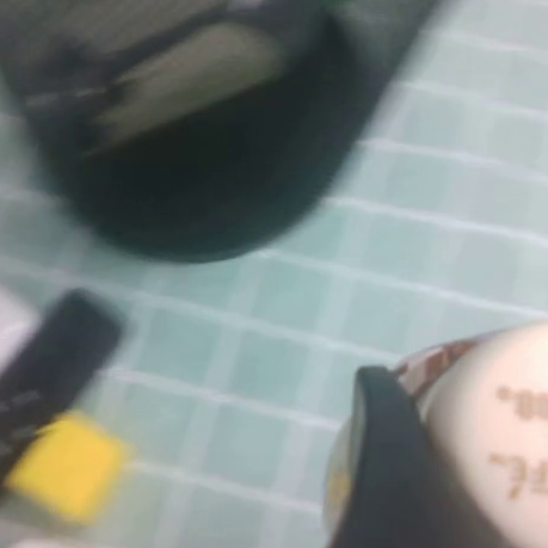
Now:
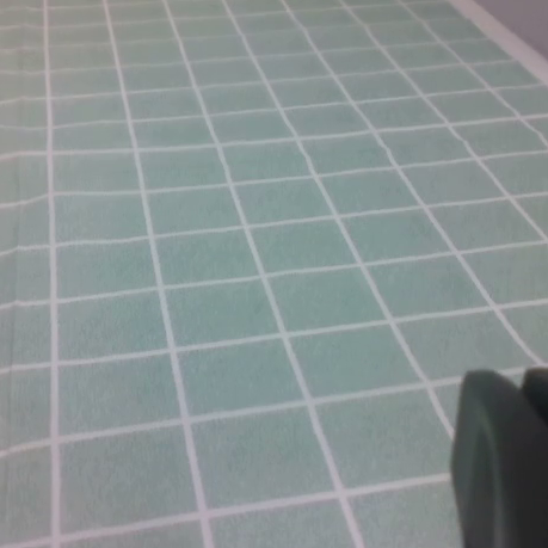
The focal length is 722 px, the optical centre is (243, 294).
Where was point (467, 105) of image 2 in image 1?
out of view
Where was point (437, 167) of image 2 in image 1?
out of view
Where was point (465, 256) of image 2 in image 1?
out of view
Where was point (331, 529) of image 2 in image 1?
out of view
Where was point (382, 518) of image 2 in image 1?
out of view
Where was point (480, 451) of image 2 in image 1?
on the gripper
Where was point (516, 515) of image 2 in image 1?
on the gripper
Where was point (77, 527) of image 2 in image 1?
out of view
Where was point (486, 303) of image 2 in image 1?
out of view
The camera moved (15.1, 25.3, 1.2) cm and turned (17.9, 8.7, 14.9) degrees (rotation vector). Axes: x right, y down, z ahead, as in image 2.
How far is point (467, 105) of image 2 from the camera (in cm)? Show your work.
In image 1: out of view, so can't triangulate
Estimated depth ≈ 51.8 cm
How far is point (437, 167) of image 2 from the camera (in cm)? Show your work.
In image 1: out of view, so can't triangulate
Estimated depth ≈ 45.6 cm
